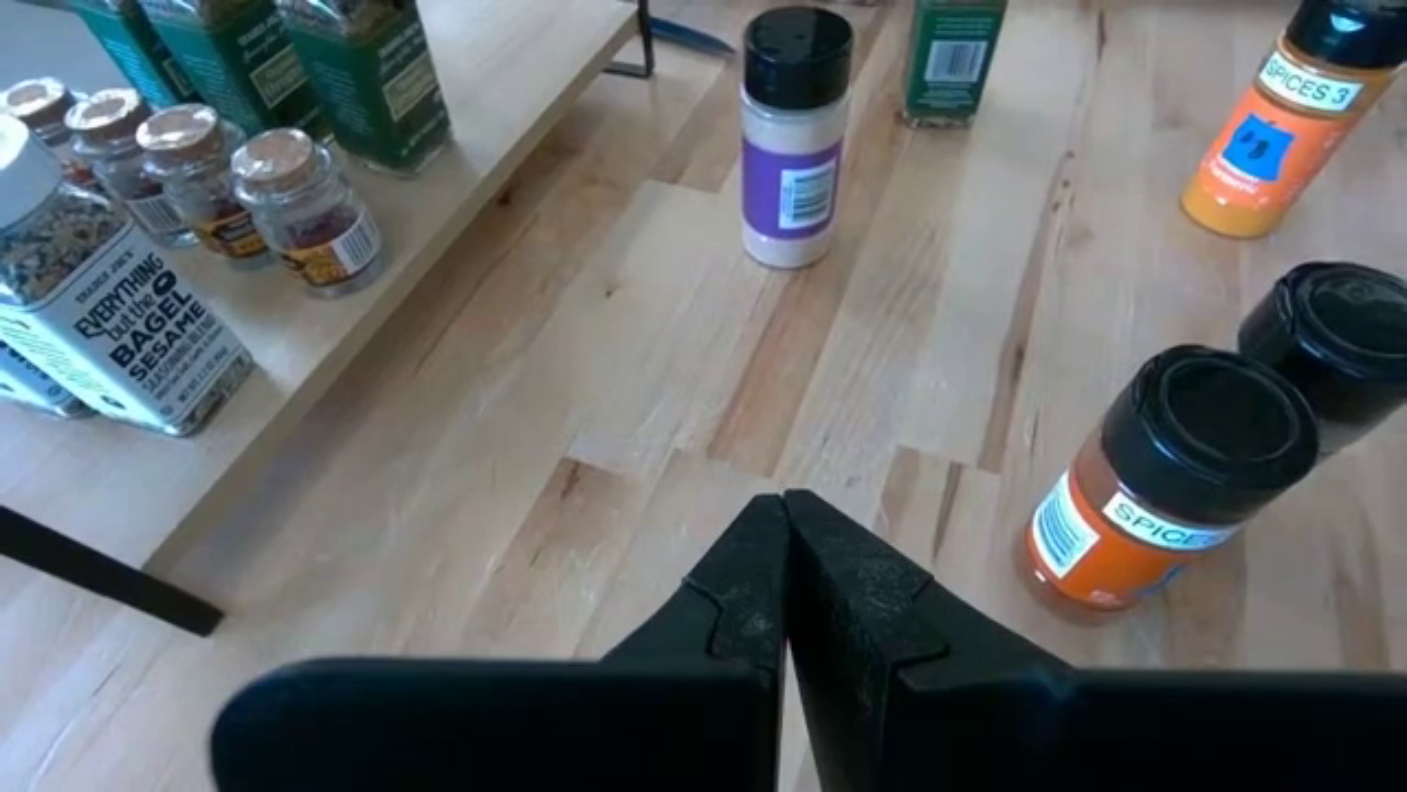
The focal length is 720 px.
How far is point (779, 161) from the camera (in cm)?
31.4
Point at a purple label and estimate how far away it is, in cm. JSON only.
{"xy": [788, 179], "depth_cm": 32.0}
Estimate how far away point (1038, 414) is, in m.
0.31
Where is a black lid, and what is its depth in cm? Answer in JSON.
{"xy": [799, 36], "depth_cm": 28.5}
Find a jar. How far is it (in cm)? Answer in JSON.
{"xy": [315, 223], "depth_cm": 28.0}
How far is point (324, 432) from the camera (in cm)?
32.0
